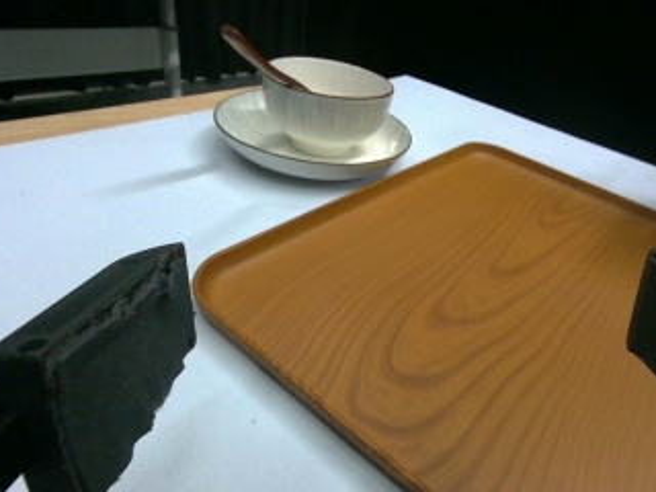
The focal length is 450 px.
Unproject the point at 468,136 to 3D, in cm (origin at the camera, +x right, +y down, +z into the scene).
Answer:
(17.2, -13.4, 53.0)

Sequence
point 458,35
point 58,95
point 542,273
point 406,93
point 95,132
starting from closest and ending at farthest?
1. point 542,273
2. point 95,132
3. point 406,93
4. point 458,35
5. point 58,95

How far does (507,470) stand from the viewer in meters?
0.18

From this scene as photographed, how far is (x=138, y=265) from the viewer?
0.08m

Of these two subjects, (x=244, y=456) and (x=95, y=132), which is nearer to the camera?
(x=244, y=456)

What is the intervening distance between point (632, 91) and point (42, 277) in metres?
1.09

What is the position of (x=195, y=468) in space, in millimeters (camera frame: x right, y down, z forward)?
(-51, 87, 178)

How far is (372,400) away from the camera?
0.21 meters

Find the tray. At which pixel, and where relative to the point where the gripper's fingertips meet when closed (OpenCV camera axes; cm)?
[468, 298], offset (6.9, 2.6, 16.4)

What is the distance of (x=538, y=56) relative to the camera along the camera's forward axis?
1078 millimetres

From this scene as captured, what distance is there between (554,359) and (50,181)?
36.0cm

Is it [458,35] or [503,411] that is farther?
[458,35]

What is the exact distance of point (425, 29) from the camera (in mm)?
1360

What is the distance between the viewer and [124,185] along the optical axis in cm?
34.6

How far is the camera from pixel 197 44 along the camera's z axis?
91.53 inches

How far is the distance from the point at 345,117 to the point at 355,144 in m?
0.04

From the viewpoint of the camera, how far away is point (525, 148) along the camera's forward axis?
0.52 meters

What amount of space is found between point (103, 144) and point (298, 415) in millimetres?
310
